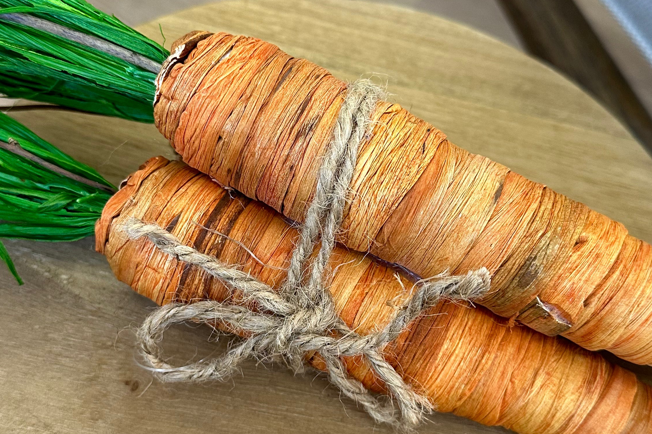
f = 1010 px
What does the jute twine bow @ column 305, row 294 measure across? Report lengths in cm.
12 cm
